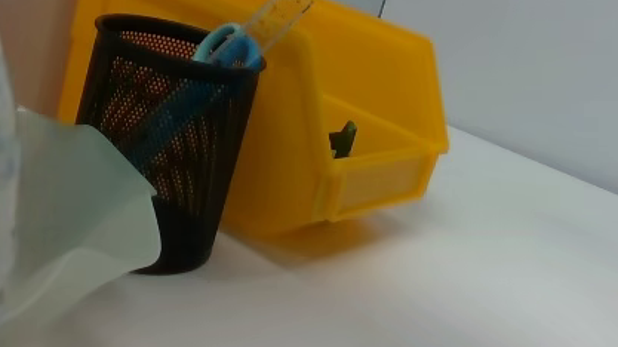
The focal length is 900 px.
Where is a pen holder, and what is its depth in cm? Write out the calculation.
Position in the image: (171, 104)
Edge pixels: (99, 131), (233, 169)
Size in the image = sqrt((233 - 99)**2 + (169 - 131)**2) = 139 px
Actual size ~ 6.5 cm
Distance = focal length * actual size / size in the image = 900 * 6.5 / 139 = 42.1 cm
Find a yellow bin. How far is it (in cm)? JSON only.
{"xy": [344, 64], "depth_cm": 59.9}
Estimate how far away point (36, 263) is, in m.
0.384
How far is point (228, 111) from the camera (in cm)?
41.8
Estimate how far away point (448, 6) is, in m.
0.921
